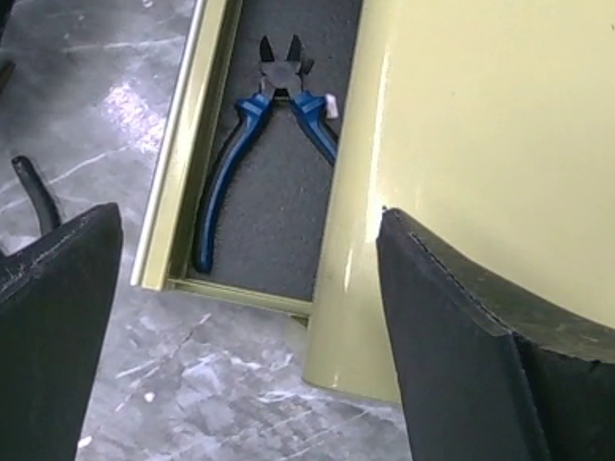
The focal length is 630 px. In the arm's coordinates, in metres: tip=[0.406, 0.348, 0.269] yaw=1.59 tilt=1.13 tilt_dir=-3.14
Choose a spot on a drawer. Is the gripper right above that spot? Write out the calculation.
Drawer: at (184, 132)
Going straight down, the gripper lands at: (250, 272)
Error right in the image ≈ -0.036 m
Error up in the image ≈ 0.070 m
Image right, in the arm's axes = (cos(yaw), sin(yaw)) = (cos(1.59), sin(1.59)) = (-0.019, 1.000)
Image up, in the arm's axes = (-sin(yaw), cos(yaw)) = (-1.000, -0.019)
Move = error right × image right + error up × image up = -0.036 × (-0.019, 1.000) + 0.070 × (-1.000, -0.019) = (-0.069, -0.037) m
New position = tip + move = (0.406, 0.348) + (-0.069, -0.037) = (0.337, 0.311) m
Length of the move = √((-0.069)² + (-0.037)²) = 0.078 m
Lined up (within 0.02 m)? 0.078 ≥ 0.02, so no
